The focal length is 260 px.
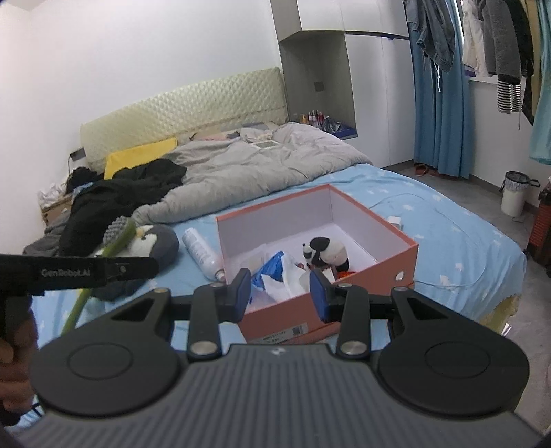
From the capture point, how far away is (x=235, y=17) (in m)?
1.713

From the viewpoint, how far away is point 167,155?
1201 millimetres

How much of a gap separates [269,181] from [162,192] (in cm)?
40.8

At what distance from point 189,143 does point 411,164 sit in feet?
6.882

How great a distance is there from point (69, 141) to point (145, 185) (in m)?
1.706

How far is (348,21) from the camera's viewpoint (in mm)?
1505

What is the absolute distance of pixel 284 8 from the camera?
152.2 cm

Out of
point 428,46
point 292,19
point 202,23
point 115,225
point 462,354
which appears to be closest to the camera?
point 462,354

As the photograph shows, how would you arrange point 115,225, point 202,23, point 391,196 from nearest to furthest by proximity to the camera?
point 115,225 → point 391,196 → point 202,23

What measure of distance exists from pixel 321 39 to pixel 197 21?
1088mm

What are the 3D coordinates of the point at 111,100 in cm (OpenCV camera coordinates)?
(-146.1, -97.9, 169.4)

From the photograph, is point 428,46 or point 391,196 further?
point 428,46

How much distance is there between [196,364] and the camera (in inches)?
1.96

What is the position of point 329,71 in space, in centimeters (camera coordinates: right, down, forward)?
(43.0, -125.5, 196.9)

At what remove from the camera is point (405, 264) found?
370 millimetres

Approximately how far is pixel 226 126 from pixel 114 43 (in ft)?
4.398

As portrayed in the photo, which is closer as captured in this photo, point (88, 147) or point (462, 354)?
point (462, 354)

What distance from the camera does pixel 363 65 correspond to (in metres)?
1.728

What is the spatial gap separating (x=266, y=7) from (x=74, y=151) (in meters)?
2.180

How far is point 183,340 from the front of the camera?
0.412 m

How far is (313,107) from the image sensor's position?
2202 mm

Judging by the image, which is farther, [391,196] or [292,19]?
[292,19]

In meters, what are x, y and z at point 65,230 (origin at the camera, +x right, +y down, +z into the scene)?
(-0.807, 0.061, 0.707)
